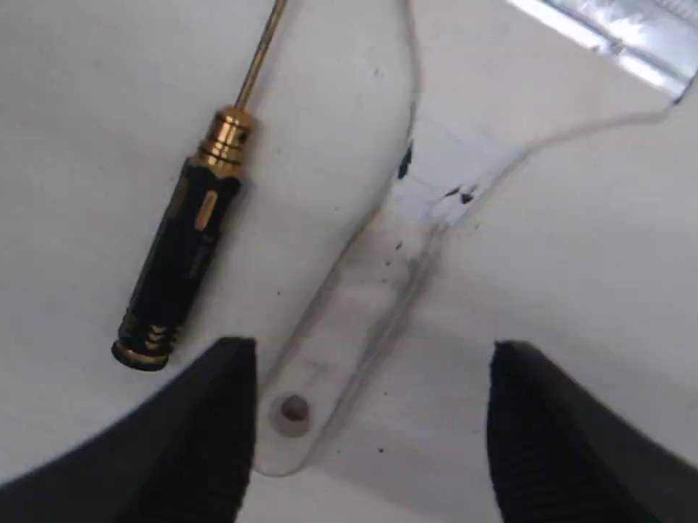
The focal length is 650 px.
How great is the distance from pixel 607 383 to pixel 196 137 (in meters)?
0.14

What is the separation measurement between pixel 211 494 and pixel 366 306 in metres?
0.10

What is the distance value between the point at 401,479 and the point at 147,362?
8.8 cm

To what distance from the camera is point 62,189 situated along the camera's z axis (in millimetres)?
208

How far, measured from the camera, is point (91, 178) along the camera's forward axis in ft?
0.68

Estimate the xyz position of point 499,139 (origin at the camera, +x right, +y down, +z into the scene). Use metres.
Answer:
(0.044, -0.035, 0.188)

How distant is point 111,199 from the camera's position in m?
0.21

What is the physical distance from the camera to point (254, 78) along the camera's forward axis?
0.19m

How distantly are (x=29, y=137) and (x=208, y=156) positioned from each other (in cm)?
6.4

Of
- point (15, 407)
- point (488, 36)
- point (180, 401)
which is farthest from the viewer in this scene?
point (15, 407)

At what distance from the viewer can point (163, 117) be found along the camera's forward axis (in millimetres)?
199

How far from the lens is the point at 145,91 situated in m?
0.20

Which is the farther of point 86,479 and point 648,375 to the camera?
point 648,375

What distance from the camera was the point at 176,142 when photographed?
0.20m

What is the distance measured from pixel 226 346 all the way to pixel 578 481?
6.0 centimetres

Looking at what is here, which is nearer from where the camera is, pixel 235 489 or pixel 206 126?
pixel 235 489

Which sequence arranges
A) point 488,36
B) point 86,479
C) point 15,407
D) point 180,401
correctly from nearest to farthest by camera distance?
point 86,479
point 180,401
point 488,36
point 15,407

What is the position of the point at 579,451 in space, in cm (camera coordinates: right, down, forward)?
(2.8, 2.3, 7.9)

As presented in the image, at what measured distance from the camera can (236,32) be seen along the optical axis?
192mm

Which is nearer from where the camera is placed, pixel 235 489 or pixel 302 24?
pixel 235 489

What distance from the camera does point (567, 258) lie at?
0.630 ft

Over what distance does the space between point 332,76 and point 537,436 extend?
0.428 feet

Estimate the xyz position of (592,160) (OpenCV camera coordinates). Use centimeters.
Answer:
(7.0, -2.9, 18.6)
